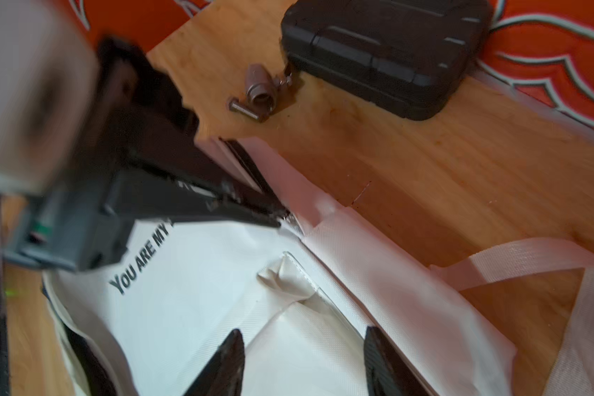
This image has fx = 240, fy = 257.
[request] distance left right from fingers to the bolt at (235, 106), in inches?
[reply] 4.0 in left
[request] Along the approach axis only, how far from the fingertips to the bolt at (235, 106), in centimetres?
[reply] About 33.4 cm
